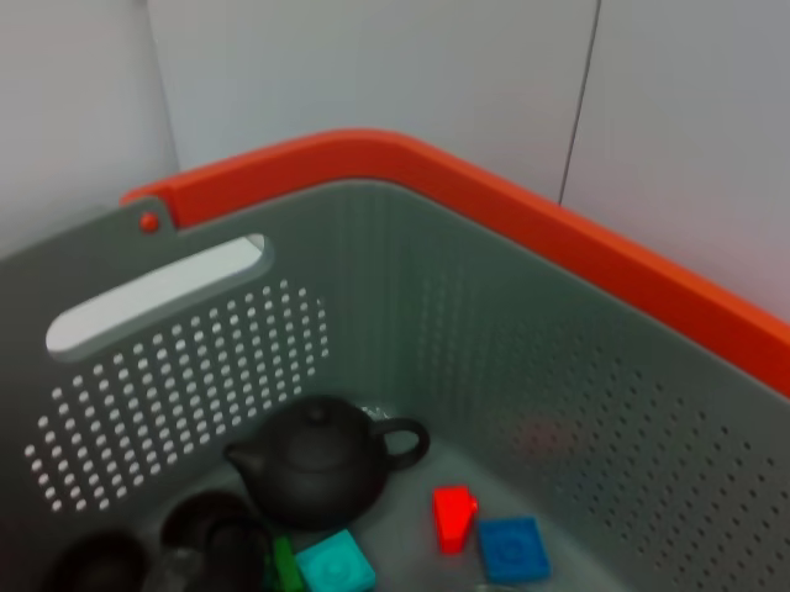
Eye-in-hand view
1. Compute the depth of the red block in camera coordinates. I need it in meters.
about 0.412 m
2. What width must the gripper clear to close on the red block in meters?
about 0.019 m
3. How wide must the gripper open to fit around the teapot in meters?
about 0.079 m
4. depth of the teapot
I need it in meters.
about 0.392 m
